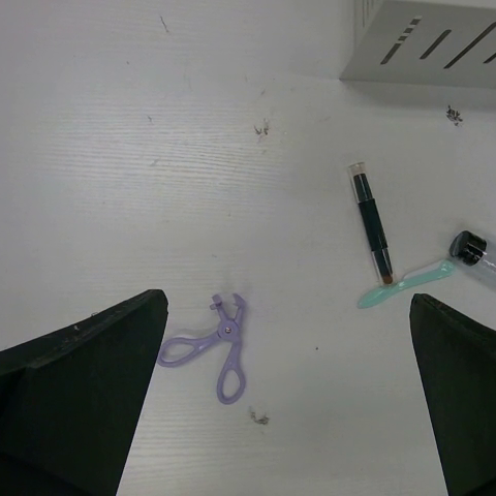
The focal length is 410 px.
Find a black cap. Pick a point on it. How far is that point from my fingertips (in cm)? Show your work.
Where the fingertips would meet: pixel (285, 300), depth ≈ 14.9 cm
Black cap: pixel (468, 247), depth ≈ 37.9 cm
Forward = object depth − fingertip depth = 37.9 − 14.9 = 23.0 cm
Right of the fingertips ≈ 16.4 cm
Down from the fingertips ≈ -2.3 cm
Distance = √(forward² + right² + down²) = √(23.0² + 16.4² + (-2.3)²) = 28.3 cm
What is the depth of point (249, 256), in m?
0.377
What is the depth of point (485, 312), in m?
0.411
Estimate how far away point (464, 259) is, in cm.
38.5
